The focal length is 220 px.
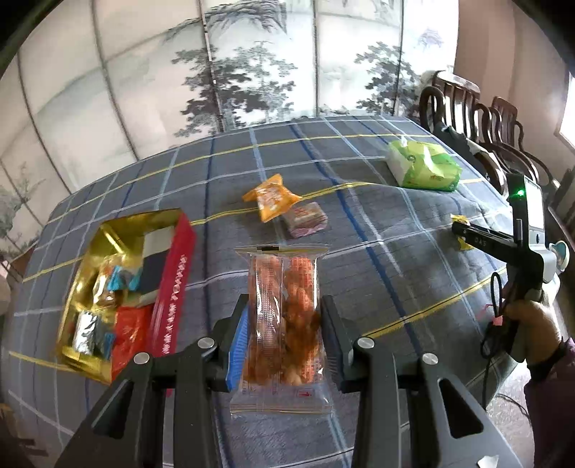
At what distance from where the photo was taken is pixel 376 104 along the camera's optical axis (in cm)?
101.1

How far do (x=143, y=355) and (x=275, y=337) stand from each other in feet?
0.206

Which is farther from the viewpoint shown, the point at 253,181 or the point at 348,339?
the point at 253,181

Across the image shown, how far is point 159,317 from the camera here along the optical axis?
18.5 cm

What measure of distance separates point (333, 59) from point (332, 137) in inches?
28.98

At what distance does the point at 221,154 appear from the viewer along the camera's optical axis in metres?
0.454

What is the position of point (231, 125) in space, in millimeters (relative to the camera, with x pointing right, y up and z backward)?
(-258, 565, -917)

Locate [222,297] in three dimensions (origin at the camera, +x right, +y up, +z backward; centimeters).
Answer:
(-7.3, -6.0, -24.0)

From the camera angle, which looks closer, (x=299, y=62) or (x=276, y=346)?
(x=276, y=346)

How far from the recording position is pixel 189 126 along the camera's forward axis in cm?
86.2

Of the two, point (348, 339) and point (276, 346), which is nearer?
point (348, 339)

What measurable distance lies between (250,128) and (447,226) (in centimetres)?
52.4

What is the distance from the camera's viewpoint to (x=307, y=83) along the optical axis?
0.876m

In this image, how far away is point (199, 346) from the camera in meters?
0.071

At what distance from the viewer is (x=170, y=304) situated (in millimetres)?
210

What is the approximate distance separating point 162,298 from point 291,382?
0.534ft

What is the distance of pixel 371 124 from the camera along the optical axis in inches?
21.19

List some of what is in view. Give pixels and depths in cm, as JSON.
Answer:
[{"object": "small pink packet", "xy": [306, 220], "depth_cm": 27.9}, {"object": "orange packet", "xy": [271, 196], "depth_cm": 30.1}, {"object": "red toffee box", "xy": [169, 299], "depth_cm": 20.9}]
